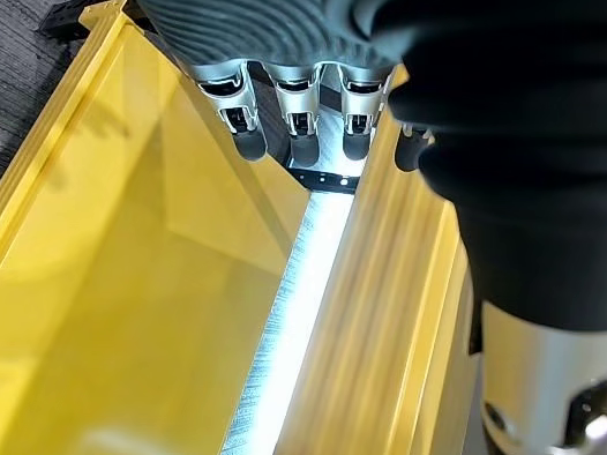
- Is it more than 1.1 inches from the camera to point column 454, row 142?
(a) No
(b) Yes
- (b)
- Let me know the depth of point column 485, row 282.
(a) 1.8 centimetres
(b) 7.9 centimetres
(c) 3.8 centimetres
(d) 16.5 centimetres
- (b)
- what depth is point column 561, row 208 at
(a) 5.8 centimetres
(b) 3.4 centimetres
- (a)
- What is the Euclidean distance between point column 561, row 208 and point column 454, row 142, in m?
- 0.022 metres
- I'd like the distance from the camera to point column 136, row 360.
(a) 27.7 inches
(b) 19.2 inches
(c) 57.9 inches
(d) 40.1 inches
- (b)
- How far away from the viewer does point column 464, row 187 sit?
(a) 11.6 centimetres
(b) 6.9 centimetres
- (b)
